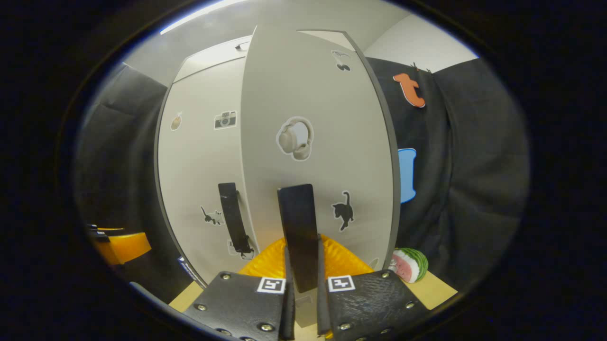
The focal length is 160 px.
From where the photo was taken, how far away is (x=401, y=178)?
2.113ft

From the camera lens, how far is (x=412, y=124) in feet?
1.978

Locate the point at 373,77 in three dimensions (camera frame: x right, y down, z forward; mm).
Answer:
(148, -234, 236)

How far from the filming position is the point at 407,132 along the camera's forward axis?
610 millimetres

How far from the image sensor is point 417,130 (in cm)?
60.6

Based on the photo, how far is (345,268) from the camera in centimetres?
8.3

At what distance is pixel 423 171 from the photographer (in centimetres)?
63.9

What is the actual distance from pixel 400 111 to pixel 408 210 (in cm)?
60.3

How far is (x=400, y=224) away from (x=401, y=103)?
0.751 metres

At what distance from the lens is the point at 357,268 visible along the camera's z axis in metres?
0.081

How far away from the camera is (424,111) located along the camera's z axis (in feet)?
1.912

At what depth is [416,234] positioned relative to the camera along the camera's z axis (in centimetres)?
69.9

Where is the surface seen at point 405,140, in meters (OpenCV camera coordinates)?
(0.502, -0.191, 0.616)

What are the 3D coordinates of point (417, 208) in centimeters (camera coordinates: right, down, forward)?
(64.5, 22.3, 67.1)
